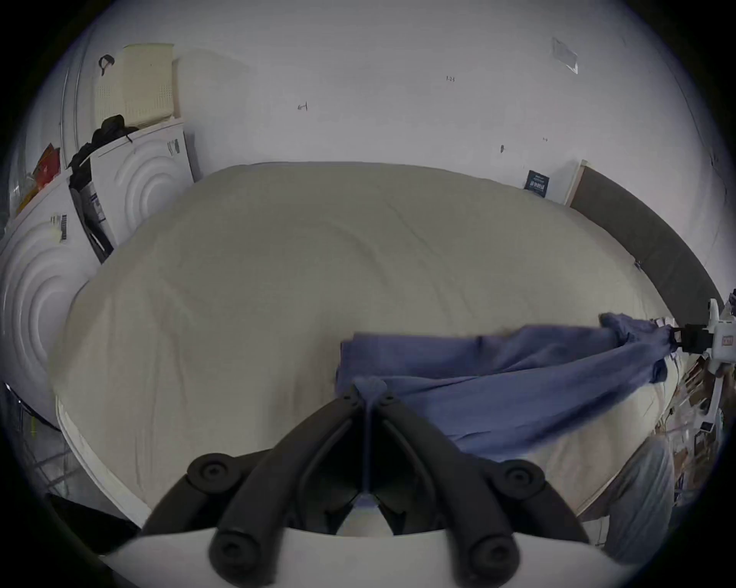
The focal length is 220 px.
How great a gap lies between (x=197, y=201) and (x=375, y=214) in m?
0.57

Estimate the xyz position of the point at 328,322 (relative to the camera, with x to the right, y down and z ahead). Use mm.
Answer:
(-44, 30, 234)

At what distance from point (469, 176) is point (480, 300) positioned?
872mm

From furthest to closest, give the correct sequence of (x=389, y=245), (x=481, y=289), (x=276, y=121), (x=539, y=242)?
(x=276, y=121)
(x=539, y=242)
(x=389, y=245)
(x=481, y=289)

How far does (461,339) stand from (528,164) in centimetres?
125.0

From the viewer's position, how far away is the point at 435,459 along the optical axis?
5.2 centimetres

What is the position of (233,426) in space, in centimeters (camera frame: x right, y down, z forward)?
(-12.2, 11.8, 14.7)

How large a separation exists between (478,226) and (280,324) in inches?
17.15

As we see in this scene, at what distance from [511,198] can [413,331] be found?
79.6 centimetres

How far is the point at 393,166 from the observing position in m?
0.82

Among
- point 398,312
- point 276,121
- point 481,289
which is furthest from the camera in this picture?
point 276,121

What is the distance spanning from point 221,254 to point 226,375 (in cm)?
22.3

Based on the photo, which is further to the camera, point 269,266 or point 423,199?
point 423,199

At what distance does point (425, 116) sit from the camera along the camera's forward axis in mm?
740

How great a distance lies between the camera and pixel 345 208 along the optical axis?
1.428 feet

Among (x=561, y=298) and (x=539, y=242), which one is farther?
(x=539, y=242)

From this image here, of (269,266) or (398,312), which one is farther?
(269,266)

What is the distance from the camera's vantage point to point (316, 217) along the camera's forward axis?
0.40 metres

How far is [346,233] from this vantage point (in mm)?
360

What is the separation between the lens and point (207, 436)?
13.5 centimetres

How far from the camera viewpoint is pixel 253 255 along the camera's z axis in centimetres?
30.8

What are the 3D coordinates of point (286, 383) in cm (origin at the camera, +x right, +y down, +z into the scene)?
(-7.6, 8.2, 18.3)

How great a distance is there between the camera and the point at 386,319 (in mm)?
241
